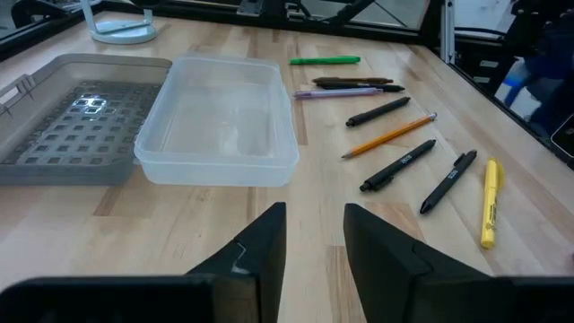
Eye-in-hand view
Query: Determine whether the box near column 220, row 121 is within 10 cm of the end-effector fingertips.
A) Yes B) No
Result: B)
